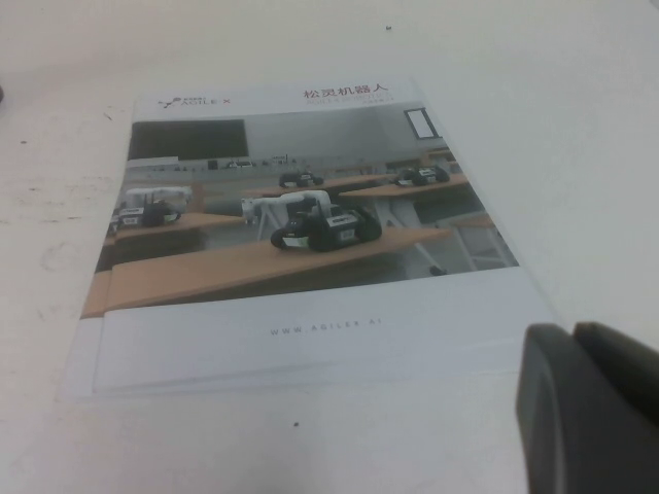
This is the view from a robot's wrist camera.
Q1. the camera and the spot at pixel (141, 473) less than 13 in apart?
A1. yes

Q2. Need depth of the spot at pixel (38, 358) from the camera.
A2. 290 mm

